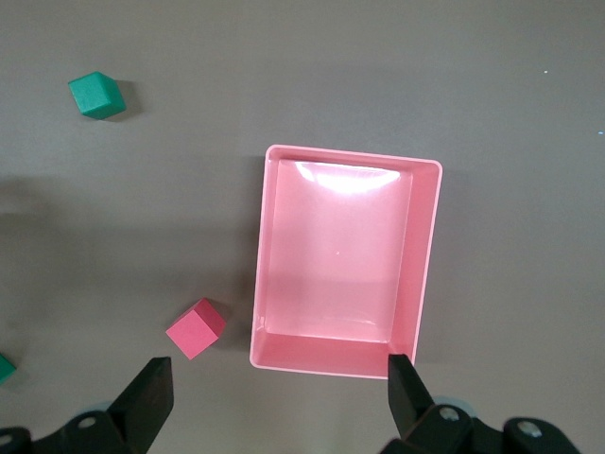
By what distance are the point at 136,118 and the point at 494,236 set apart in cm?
61.6

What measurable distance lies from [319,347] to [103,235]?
15.93 inches

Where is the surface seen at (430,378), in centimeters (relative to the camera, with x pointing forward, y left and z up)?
(64.1, -22.2, -26.5)

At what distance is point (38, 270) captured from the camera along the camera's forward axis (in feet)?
2.022

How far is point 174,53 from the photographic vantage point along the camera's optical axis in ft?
1.862

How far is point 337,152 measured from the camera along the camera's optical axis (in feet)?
1.604

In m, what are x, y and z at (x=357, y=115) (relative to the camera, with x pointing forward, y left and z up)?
(0.580, -0.084, 0.179)

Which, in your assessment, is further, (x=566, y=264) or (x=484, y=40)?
(x=566, y=264)

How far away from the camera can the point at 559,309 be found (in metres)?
0.622

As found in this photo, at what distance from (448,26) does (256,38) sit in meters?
0.297

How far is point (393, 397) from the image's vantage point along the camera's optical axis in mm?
138

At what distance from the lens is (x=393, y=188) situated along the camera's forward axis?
23.32 inches

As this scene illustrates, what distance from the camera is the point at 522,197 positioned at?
0.596 m

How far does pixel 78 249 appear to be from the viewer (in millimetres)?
611

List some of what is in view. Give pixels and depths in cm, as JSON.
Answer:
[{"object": "pink bin", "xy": [425, 255], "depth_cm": 51.4}]

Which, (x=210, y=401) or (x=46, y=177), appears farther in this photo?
(x=210, y=401)

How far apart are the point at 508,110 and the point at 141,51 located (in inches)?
23.08

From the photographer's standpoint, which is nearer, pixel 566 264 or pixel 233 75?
pixel 233 75
